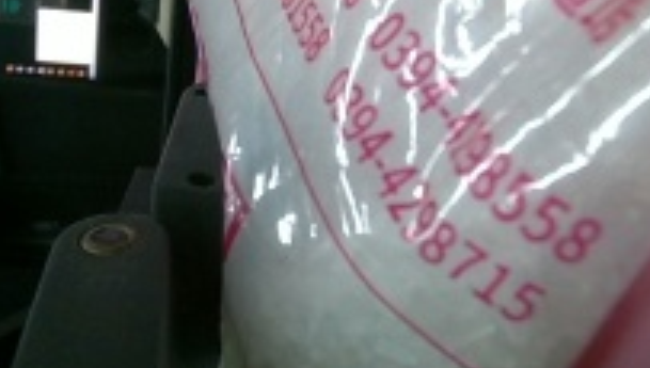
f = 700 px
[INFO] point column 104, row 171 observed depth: 6.6 ft
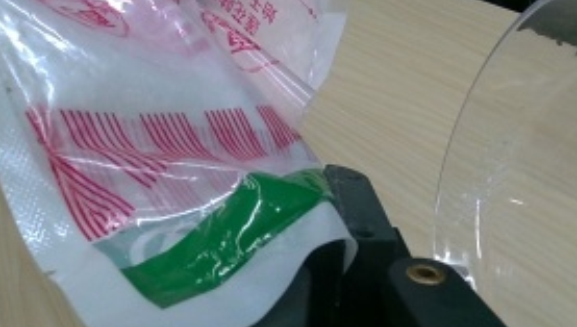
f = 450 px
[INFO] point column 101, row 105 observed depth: 0.3 ft
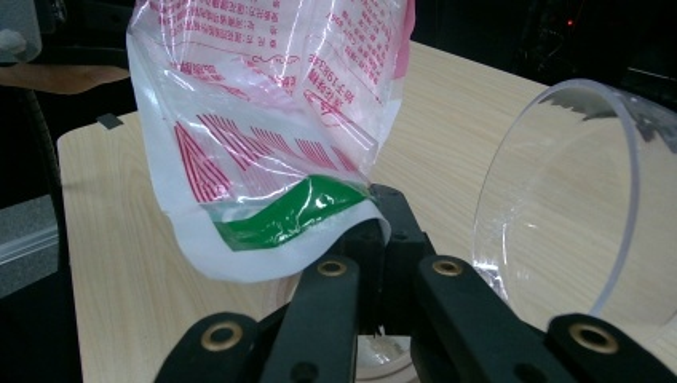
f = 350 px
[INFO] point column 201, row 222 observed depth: 0.3 ft
